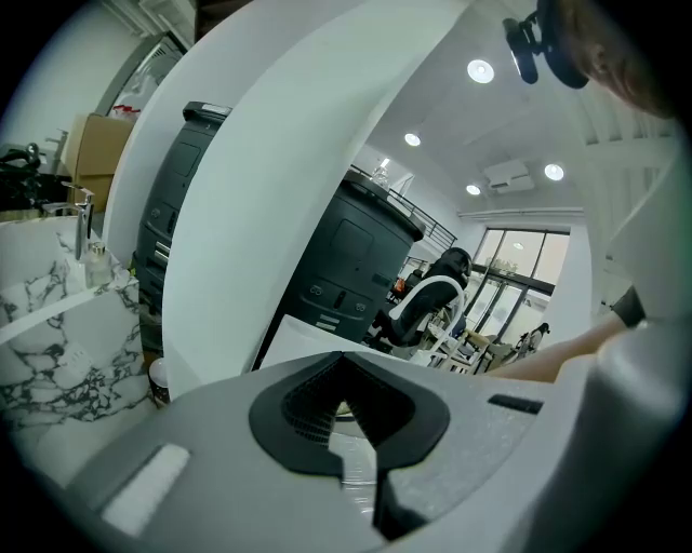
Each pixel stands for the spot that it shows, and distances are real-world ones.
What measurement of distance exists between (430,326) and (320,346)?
154.2 cm

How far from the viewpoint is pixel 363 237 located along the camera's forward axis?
0.665 m

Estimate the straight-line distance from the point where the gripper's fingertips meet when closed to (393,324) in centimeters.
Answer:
108.6

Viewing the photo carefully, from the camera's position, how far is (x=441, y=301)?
1113 mm

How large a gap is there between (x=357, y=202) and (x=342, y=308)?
0.464 m

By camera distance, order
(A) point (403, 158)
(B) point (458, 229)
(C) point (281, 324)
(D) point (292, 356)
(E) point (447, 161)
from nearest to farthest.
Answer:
(D) point (292, 356) < (C) point (281, 324) < (E) point (447, 161) < (A) point (403, 158) < (B) point (458, 229)

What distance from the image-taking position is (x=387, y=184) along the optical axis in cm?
60.3

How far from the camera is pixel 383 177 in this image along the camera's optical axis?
0.610m

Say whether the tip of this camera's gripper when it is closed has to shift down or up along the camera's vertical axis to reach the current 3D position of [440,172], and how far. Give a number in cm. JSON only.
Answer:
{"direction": "up", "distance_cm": 349.4}

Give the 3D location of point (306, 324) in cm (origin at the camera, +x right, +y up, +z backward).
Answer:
(-11.3, -15.8, -47.6)

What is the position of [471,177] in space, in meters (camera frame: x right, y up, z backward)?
(4.108, 3.055, -3.974)

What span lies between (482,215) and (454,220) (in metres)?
1.101

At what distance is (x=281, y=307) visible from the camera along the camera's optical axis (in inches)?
25.99

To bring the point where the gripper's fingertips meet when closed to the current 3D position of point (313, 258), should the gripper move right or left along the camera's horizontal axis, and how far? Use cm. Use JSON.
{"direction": "left", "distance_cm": 13.0}

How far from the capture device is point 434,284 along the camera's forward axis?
1.025m

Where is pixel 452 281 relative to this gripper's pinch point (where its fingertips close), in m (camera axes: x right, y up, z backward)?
(0.303, 0.029, -0.306)

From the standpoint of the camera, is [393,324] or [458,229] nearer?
[393,324]

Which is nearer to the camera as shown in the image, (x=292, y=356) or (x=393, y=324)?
(x=292, y=356)

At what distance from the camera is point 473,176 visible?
153.94 inches

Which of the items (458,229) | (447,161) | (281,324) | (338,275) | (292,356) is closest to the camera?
(292,356)

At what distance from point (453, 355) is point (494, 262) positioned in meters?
5.233

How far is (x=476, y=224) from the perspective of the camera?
5175 millimetres

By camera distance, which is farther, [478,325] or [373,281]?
[478,325]

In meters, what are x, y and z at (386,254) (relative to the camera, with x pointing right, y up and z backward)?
(0.197, 0.085, -0.729)

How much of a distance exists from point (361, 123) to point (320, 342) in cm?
52.7

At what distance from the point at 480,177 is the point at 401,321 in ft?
18.754

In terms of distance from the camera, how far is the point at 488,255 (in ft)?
15.064
